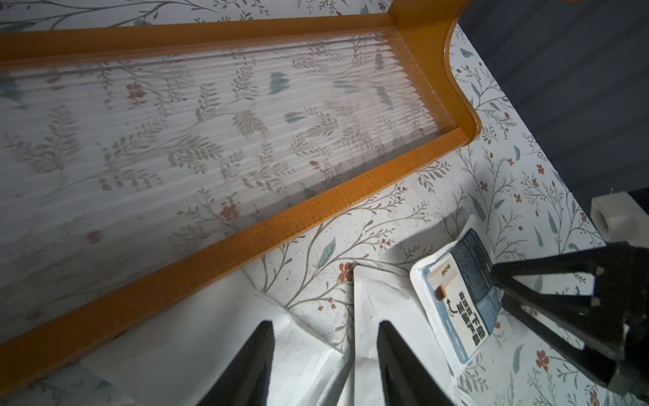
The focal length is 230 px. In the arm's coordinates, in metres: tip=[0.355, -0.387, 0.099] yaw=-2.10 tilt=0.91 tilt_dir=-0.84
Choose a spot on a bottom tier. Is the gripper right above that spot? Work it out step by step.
Bottom tier: pixel (211, 134)
Going straight down, the gripper lands at: (285, 319)
Error right in the picture ≈ -0.069 m
Error up in the picture ≈ 0.131 m
Picture right, in the arm's axes = (cos(yaw), sin(yaw)) = (cos(-2.10), sin(-2.10)) = (-0.505, -0.863)
Picture up, in the arm's axes = (-sin(yaw), cos(yaw)) = (0.863, -0.505)
Move = error right × picture right + error up × picture up = -0.069 × (-0.505, -0.863) + 0.131 × (0.863, -0.505) = (0.148, -0.007) m
Target = tip + move = (0.355, -0.387) + (0.148, -0.007) = (0.503, -0.394) m
Length of the move = √(0.148² + (-0.007)²) = 0.148 m
Lined up (within 0.02 m)? 0.148 ≥ 0.02, so no
